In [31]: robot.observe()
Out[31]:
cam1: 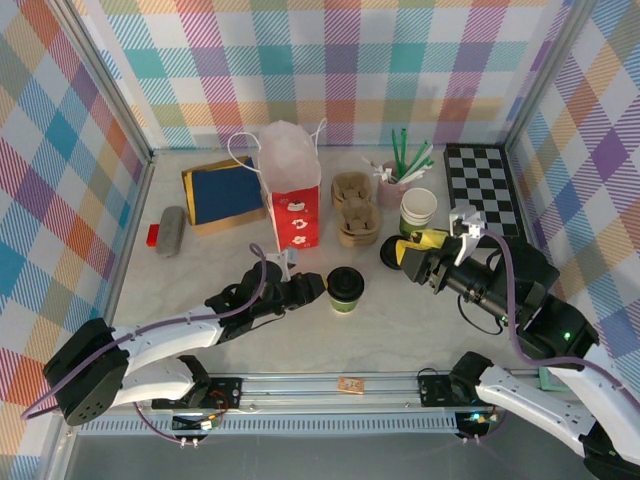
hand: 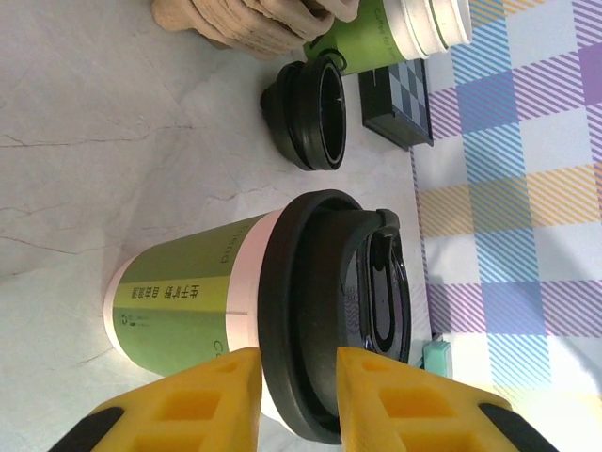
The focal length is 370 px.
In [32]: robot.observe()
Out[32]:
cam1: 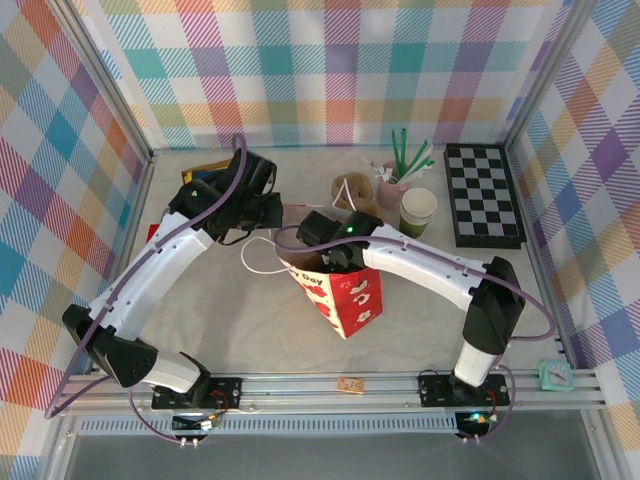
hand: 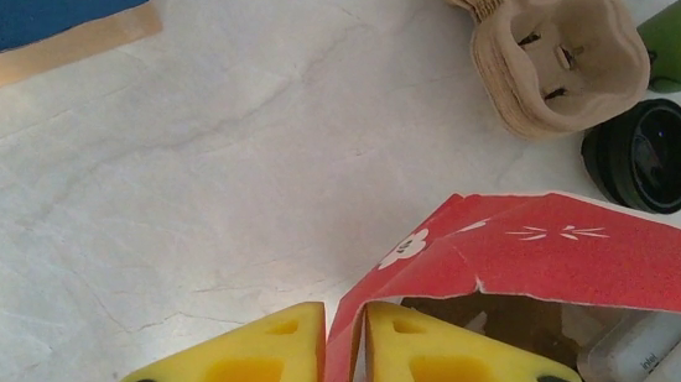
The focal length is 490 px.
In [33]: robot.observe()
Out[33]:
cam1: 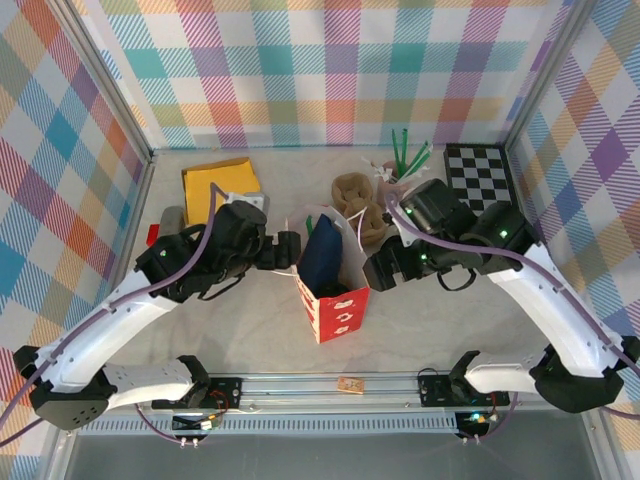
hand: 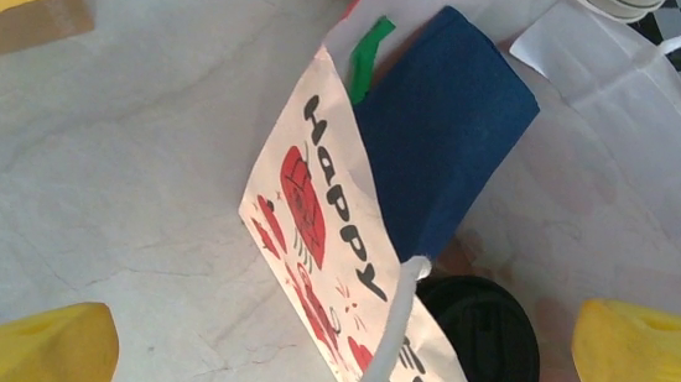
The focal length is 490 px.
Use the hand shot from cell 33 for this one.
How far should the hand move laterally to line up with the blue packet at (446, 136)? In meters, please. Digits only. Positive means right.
+0.049
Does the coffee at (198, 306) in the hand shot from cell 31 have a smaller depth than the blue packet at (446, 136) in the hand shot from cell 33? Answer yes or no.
yes
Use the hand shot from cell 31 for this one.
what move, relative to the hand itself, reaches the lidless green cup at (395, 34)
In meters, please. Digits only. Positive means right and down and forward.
+0.080, -0.082, +0.262
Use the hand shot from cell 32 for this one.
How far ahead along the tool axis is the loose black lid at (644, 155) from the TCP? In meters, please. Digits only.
0.278
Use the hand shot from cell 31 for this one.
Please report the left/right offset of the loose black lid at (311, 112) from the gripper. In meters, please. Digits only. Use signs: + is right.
+0.011
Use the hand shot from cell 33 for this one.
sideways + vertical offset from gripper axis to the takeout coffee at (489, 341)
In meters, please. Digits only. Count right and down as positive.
+0.083, +0.146
